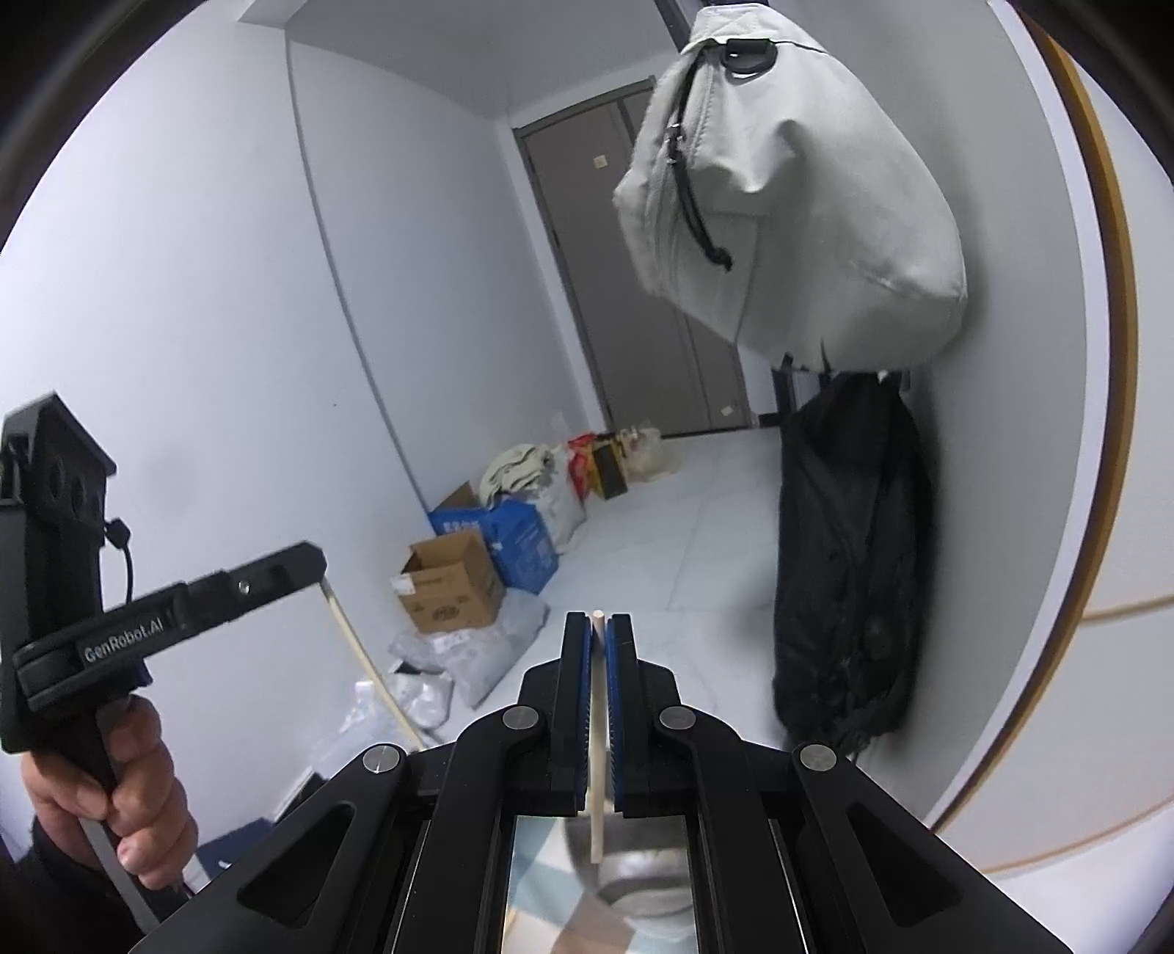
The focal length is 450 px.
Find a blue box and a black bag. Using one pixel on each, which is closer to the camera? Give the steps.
Blue box: pixel (515, 534), depth ≈ 141.5 cm
Black bag: pixel (853, 501), depth ≈ 31.6 cm
Compare the depths: 31.6 < 141.5
Closer to the camera: black bag
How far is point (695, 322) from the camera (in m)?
2.158
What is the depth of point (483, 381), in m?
1.749
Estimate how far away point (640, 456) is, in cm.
204.2
